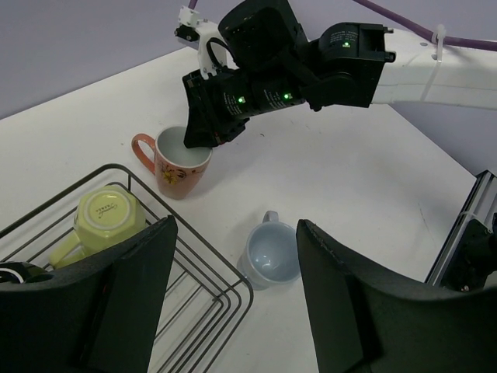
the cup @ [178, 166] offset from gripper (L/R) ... Left: 90 mm
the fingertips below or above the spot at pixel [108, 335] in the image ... Above
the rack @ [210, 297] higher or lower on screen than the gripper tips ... Lower
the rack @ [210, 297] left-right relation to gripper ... Left
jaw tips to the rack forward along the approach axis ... 78 mm
